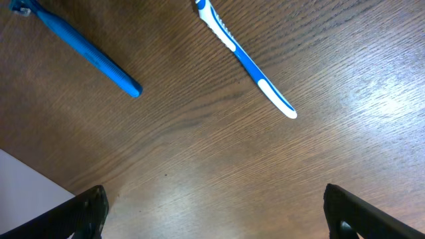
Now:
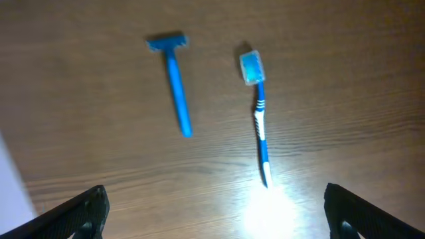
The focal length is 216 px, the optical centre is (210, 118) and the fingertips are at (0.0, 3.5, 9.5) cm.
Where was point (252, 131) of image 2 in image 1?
[215, 44]
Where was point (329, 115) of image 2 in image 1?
out of view
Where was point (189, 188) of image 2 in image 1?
[186, 148]
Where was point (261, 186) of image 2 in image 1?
[278, 113]
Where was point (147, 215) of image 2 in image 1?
[165, 183]
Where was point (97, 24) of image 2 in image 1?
out of view
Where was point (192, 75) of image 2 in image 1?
[91, 14]
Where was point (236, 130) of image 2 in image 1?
[193, 55]
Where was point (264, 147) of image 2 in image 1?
[245, 59]
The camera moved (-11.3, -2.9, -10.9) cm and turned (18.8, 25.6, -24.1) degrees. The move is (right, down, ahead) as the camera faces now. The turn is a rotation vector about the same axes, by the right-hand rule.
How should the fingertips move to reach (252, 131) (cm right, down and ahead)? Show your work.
Same point in image 1: (215, 44)
Lens distortion: small
Without the rotation = (215, 44) rotated by (-18.8, -25.6, 24.1) degrees = (134, 102)
Parallax in x = 134 - 252 = -118 px
Pixels from centre = 134 - 210 = -76 px
Depth = (focal length × move right - pixels from centre × move ahead) / parallax = (216 × (-11.3) - (-76) × (-10.9)) / (-118) = (-2440.8 - 828.4) / (-118) = -3269.2 / (-118) = 27.7 cm
Right of the camera = (x - centre x) × depth / focal length = (252 - 210) × 27.7 / 216 = 5.4 cm
Down from the camera = (y - centre y) × depth / focal length = (131 - 118) × 27.7 / 216 = 1.7 cm
From the fingertips = (right, down, depth) - fingertips = (5.4, 1.7, 27.7) - (0.0, 3.5, 9.5) = (5.4, -1.8, 18.2) cm
Would the fingertips close on that exact spot? no
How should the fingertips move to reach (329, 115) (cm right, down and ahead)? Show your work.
Same point in image 1: out of view, so can't triangulate
Estimated depth ≈ 29.5 cm
Right of the camera ≈ 16.4 cm
Down from the camera ≈ -0.5 cm
From the fingertips = (right, down, depth) - fingertips = (16.4, -0.5, 29.5) - (0.0, 3.5, 9.5) = (16.4, -4.0, 20.0) cm
Would the fingertips close on that exact spot? no
